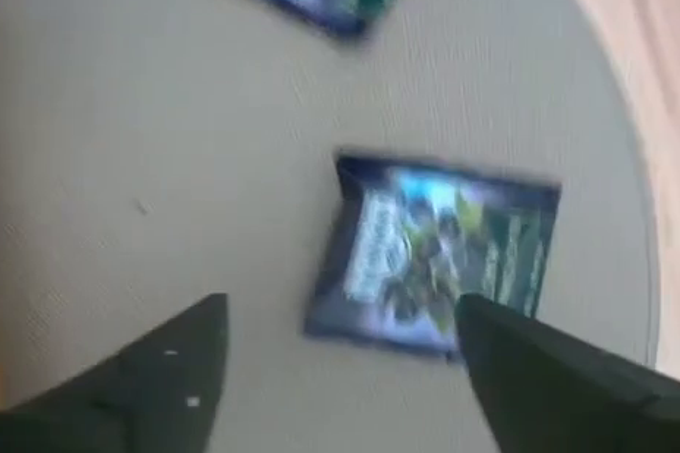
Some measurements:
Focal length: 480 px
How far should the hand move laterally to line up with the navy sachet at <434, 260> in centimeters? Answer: Estimate: 3.3 cm to the right.
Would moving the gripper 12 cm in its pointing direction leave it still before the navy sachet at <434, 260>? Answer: Nope.
